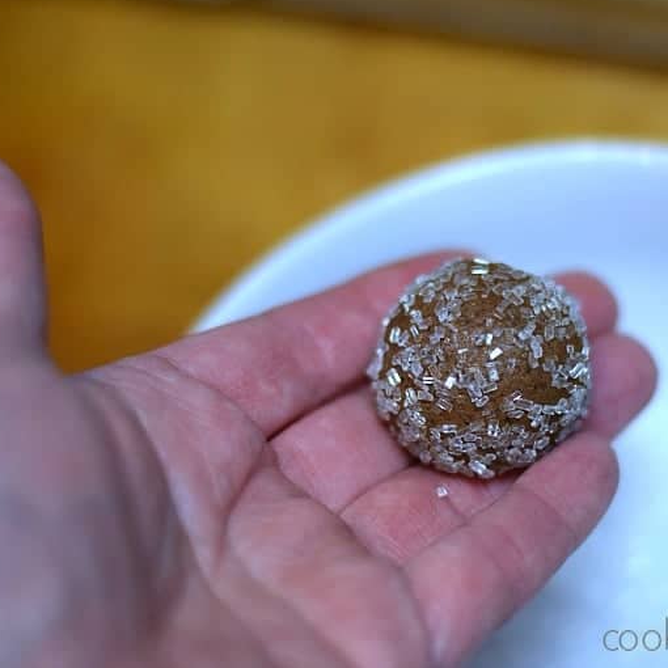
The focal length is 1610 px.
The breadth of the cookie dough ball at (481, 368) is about 3.4 centimetres.
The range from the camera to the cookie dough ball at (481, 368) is 24.2 centimetres.
